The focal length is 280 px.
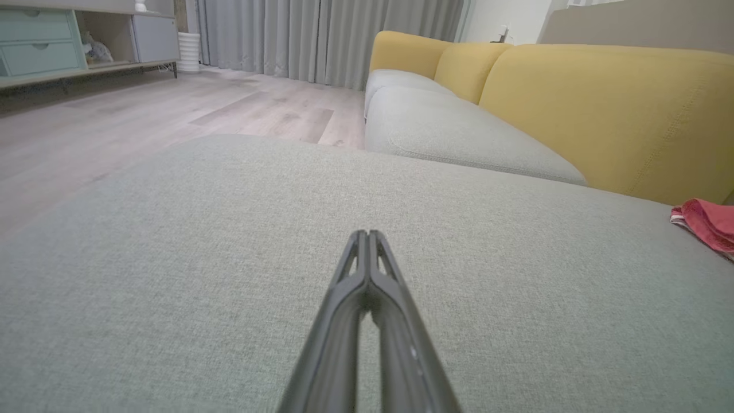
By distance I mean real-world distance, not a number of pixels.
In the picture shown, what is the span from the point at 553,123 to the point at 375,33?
117.19 inches

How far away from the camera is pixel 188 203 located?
26.8 centimetres

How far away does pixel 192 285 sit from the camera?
19.2cm

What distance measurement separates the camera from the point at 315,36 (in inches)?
127.37

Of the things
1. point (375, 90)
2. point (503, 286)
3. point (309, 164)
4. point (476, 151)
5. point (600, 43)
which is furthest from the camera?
point (375, 90)

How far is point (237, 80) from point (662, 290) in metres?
3.408

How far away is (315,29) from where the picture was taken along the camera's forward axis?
3.194 metres

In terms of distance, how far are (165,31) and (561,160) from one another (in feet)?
9.638

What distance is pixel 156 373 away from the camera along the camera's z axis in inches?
5.83

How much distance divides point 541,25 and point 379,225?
6.592 ft

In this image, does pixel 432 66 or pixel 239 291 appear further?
pixel 432 66

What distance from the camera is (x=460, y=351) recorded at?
0.598ft

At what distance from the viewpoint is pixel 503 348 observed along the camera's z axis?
188 mm

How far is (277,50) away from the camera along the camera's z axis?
330.1 cm

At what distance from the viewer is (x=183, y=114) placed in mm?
1657

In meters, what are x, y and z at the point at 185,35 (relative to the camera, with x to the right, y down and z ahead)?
(-1.700, -1.719, 2.538)

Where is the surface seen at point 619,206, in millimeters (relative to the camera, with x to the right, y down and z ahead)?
(391, -19, 418)

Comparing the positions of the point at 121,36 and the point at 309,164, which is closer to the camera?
the point at 309,164

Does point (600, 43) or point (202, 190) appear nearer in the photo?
point (202, 190)

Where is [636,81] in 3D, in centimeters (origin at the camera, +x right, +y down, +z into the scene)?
(67.3, -34.2, 65.8)

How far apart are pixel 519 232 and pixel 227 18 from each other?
4.059 meters

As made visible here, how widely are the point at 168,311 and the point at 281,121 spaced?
183.5 cm

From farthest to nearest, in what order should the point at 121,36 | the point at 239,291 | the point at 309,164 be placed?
the point at 121,36 > the point at 309,164 > the point at 239,291
